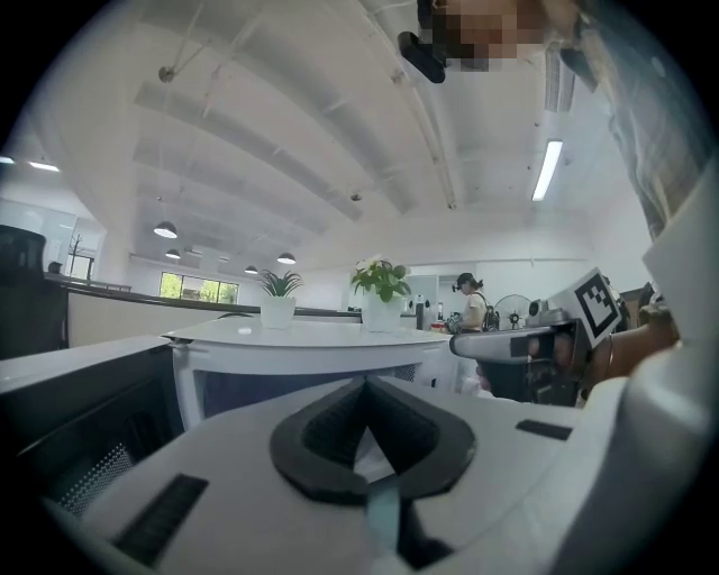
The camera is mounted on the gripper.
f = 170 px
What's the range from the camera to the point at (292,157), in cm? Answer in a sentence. The depth is 256 cm.
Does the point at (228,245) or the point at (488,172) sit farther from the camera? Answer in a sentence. The point at (228,245) is more distant.
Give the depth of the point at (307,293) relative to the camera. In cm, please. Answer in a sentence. That's 529 cm.
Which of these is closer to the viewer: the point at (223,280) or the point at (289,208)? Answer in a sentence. The point at (289,208) is nearer.
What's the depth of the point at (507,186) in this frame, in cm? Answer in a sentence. It's 226 cm away.
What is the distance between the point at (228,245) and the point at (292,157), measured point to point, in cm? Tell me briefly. Somewhere around 371 cm.
